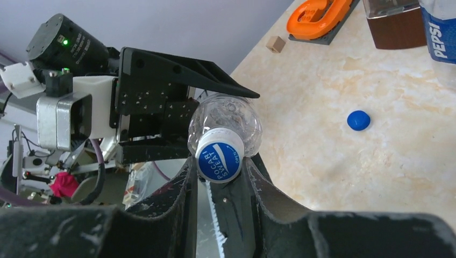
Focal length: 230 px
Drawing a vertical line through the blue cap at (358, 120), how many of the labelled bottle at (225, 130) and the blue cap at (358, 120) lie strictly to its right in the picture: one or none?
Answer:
none
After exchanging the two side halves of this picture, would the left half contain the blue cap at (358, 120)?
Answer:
yes
